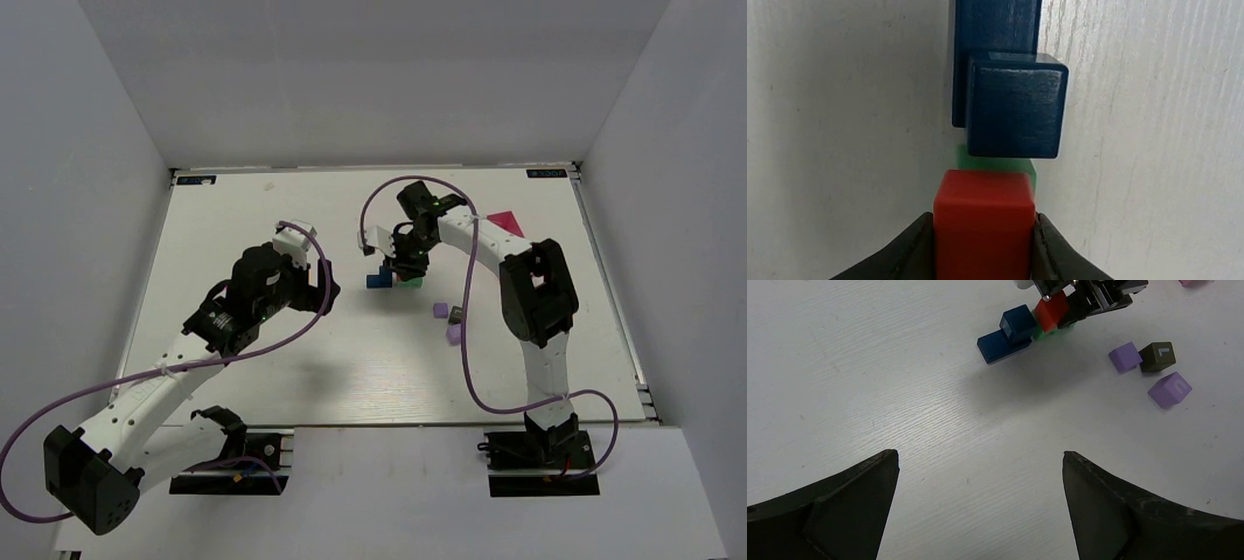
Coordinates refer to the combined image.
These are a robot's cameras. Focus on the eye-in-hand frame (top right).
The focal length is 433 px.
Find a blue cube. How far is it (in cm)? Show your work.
Pixel: (1015, 106)
Endpoints: (1013, 156), (1018, 58)
Apparent size = √((1018 − 1013)² + (156 − 58)²) = 98 px
Real size ≈ 3.0 cm
Distance = focal length × real size ÷ apparent size = 433 × 3.0 ÷ 98 = 13.3 cm
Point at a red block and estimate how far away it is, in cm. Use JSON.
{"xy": [984, 230], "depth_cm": 13.3}
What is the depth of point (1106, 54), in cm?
17.1
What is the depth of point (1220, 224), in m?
0.21
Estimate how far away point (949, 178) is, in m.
0.15
